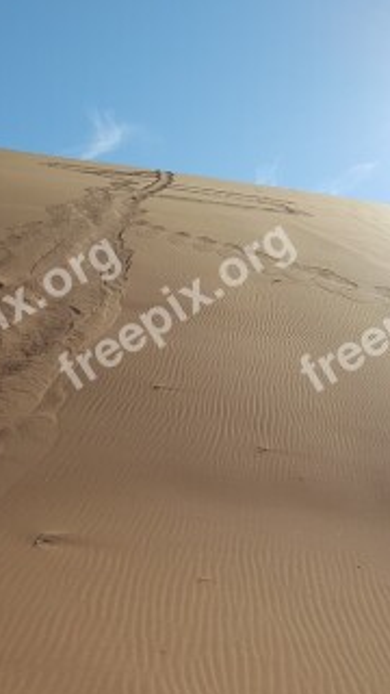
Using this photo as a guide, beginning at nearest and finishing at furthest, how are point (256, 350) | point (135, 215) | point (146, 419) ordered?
1. point (146, 419)
2. point (256, 350)
3. point (135, 215)

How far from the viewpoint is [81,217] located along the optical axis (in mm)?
12417

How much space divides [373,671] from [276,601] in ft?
2.26

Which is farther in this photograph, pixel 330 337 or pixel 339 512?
pixel 330 337

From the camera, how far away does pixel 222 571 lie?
16.1ft

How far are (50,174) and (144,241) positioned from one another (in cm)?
687

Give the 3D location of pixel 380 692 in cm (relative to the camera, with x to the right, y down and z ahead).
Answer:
(87, 162, 404)

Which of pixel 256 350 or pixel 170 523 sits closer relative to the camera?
pixel 170 523

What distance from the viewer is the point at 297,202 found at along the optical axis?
61.3 ft

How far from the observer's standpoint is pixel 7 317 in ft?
26.7

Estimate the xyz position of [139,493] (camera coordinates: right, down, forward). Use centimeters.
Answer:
(-36, 95, 572)

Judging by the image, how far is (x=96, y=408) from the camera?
6757 millimetres

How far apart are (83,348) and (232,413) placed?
155 centimetres

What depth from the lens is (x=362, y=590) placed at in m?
4.86

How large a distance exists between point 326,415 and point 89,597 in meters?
3.07

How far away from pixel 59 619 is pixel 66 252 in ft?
21.2

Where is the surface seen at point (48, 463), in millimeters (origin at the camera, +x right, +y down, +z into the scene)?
(-982, 782, 5976)

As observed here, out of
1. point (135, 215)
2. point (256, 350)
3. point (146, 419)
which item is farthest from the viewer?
point (135, 215)

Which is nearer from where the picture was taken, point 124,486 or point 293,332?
point 124,486

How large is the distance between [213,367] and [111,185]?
941 cm

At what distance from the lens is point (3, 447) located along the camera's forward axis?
611 cm

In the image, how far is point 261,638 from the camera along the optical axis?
4.36m

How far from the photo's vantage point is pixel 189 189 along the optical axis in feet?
57.5
